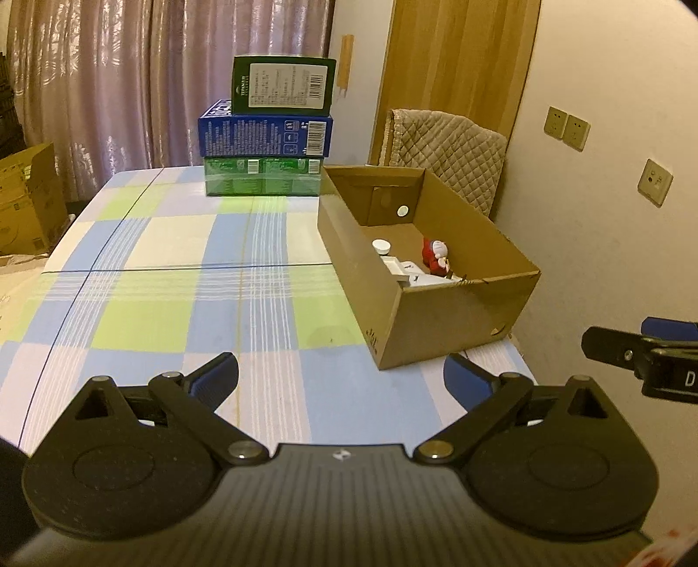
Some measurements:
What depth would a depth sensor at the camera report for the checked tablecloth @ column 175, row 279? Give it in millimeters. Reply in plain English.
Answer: From the lens, the checked tablecloth @ column 175, row 279 is about 464 mm away.
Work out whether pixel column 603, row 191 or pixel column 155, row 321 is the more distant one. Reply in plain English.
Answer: Of pixel column 603, row 191 and pixel column 155, row 321, the one sitting further away is pixel column 603, row 191.
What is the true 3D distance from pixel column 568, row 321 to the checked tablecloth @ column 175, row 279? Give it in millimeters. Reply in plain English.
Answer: The actual distance between pixel column 568, row 321 and the checked tablecloth @ column 175, row 279 is close to 995 mm.
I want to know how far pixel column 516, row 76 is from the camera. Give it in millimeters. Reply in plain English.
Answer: Seen from the camera, pixel column 516, row 76 lies at a depth of 797 mm.
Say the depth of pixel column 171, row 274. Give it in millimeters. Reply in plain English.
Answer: From the lens, pixel column 171, row 274 is about 474 mm away.
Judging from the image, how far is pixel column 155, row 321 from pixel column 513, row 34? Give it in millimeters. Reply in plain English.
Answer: Measured point to point, pixel column 155, row 321 and pixel column 513, row 34 are 1178 mm apart.
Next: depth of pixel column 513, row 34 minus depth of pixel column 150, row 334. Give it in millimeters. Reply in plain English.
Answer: Behind pixel column 150, row 334, at a greater camera distance, sits pixel column 513, row 34, by 319 mm.
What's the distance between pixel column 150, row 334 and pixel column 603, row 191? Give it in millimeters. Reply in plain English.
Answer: A string stretched from pixel column 150, row 334 to pixel column 603, row 191 would measure 1026 mm.
